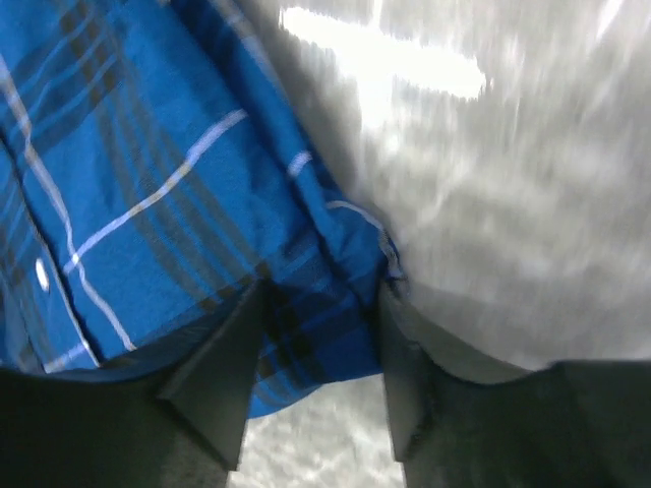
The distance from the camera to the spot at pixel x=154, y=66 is 13.7 cm.
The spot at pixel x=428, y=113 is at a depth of 12.3 cm.
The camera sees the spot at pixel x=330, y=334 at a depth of 14.0 cm.
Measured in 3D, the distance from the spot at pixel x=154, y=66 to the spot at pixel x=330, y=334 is 11.1 cm.
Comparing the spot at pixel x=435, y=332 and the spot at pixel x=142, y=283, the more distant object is the spot at pixel x=142, y=283.
